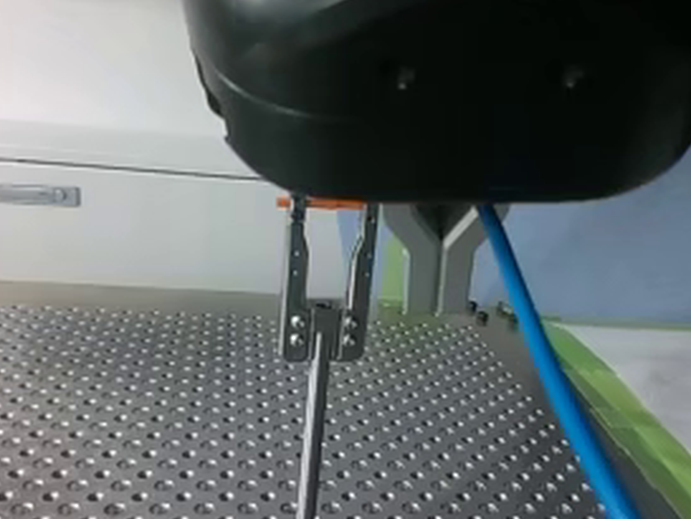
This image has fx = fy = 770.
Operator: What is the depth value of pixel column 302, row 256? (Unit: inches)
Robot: About 10.6 inches
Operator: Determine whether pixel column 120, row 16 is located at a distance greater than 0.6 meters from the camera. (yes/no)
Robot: Yes
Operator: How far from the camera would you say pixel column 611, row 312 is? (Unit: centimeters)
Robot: About 84.5 centimeters
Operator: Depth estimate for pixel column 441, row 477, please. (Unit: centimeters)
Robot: About 41.1 centimeters
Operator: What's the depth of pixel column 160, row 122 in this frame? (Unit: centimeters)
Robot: About 126.3 centimeters
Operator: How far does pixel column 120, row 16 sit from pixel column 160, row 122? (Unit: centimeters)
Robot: About 17.1 centimeters
